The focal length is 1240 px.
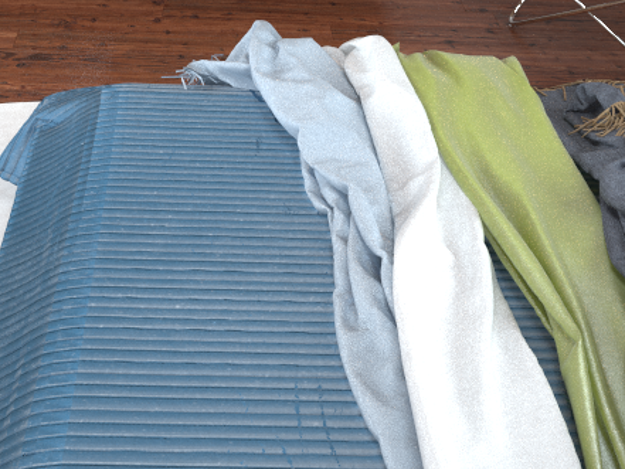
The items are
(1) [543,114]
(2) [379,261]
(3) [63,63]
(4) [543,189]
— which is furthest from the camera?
(3) [63,63]

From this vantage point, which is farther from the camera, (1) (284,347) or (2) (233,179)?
(2) (233,179)

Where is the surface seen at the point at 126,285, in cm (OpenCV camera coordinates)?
(-30, 8, 207)

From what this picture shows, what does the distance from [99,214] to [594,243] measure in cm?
86

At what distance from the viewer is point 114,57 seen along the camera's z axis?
3.51 meters

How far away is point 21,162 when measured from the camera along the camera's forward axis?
2.73 meters

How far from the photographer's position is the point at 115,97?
2.65 metres

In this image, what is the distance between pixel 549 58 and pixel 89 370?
7.28ft

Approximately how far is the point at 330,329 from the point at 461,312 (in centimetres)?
21

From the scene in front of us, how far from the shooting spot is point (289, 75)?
2598mm

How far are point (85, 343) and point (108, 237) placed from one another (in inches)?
11.5

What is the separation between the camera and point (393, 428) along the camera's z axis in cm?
179

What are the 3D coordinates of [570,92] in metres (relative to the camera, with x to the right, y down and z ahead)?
(0.59, -0.32, 2.82)

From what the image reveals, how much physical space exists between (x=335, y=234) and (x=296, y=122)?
0.34 m

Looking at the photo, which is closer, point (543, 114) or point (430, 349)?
point (430, 349)

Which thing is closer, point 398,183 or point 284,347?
point 284,347

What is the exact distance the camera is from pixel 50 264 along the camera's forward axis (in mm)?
2142

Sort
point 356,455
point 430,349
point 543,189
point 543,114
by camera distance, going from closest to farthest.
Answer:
point 356,455
point 430,349
point 543,189
point 543,114

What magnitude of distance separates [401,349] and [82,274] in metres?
0.57

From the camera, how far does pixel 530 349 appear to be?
1.92m

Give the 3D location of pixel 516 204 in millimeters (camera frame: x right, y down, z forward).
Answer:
(359, -55, 2231)

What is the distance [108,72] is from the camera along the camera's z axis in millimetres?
3419

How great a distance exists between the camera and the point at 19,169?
274 cm
